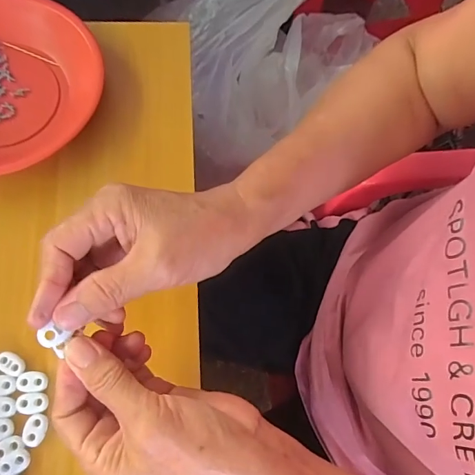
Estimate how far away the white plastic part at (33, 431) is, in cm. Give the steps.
Endpoints: (41, 413), (29, 448)
Physical size ≈ 2.6 cm
Apparent size = √((41 − 29)² + (448 − 413)²) = 37 px
Focal length ≈ 410 px
Distance from the camera = focal length × physical size ÷ apparent size = 410 × 2.6 ÷ 37 = 28.8 cm
